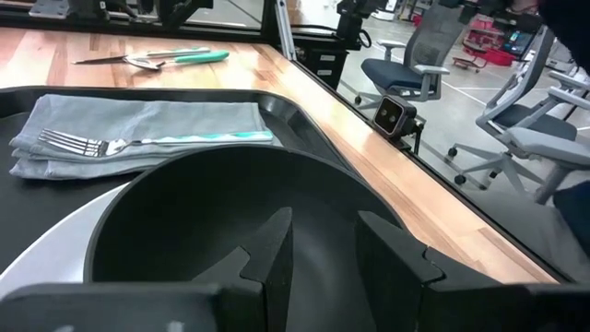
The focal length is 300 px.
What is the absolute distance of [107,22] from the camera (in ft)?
1.383

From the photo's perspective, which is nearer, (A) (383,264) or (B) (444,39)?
(A) (383,264)

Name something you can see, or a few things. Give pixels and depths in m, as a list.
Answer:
- bowl (231, 212): 0.206 m

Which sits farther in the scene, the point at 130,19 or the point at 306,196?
the point at 130,19

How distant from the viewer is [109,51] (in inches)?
15.05

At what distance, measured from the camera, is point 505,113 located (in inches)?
52.37

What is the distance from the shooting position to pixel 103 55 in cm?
36.9

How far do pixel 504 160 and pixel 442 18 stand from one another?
29.50 inches

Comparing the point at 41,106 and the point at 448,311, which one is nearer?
the point at 448,311

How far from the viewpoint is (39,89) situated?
26.6 cm

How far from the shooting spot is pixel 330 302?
0.576ft

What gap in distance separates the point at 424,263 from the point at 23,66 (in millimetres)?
419

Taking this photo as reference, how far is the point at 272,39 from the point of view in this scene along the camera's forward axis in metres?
0.519

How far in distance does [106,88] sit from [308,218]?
239 mm

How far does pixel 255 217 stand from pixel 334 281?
0.068 meters

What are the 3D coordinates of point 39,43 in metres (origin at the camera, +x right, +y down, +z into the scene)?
(-0.313, -0.151, 0.358)

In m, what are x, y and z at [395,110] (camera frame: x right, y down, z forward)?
(0.103, -0.062, 0.315)

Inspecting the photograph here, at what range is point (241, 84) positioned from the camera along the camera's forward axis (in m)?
0.381
